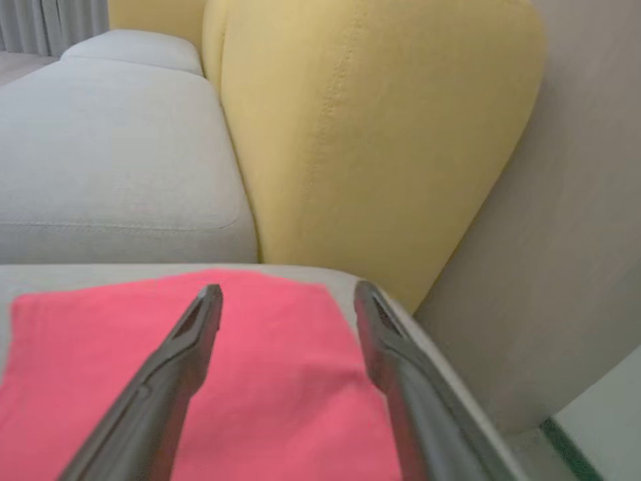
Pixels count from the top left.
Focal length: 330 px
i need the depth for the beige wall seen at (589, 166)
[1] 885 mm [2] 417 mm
[2]
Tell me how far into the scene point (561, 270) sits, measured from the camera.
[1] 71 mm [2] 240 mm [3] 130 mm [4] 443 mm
[4]
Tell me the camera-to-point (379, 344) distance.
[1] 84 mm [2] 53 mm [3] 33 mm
[1]
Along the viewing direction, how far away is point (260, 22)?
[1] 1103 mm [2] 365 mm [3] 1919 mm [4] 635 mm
[4]
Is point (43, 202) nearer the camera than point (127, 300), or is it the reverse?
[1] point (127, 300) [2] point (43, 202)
[1]
